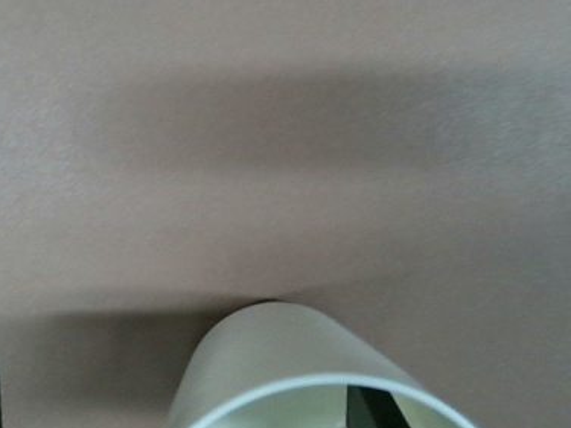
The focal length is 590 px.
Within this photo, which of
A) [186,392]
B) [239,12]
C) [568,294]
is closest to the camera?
[186,392]

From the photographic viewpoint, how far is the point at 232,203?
187 mm

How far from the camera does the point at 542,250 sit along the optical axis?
20.5 centimetres

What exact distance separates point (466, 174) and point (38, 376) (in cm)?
15.3

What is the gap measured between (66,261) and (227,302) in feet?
0.175

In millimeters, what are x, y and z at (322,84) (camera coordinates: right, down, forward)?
(11, -41, 186)

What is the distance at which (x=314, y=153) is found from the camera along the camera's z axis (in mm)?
189

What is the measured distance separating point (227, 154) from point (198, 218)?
2.2cm

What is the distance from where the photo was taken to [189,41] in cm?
17.8

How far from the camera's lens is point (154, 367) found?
19.1 cm

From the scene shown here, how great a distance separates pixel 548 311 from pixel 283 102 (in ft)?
0.366

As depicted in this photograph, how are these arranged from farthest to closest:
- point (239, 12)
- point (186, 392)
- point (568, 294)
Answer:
point (568, 294) → point (239, 12) → point (186, 392)

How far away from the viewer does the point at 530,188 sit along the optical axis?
0.661 ft

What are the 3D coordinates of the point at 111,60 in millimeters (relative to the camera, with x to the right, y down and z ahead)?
(-54, -48, 175)

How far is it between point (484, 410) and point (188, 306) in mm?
105

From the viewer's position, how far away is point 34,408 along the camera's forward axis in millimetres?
186

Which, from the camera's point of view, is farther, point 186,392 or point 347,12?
point 347,12

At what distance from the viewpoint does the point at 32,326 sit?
0.599 ft

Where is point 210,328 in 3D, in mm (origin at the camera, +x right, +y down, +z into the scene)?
(-24, 37, 192)

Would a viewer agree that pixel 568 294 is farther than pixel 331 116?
Yes

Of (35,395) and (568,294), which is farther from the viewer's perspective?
(568,294)

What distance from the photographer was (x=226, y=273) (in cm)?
19.0

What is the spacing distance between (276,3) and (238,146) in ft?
0.151
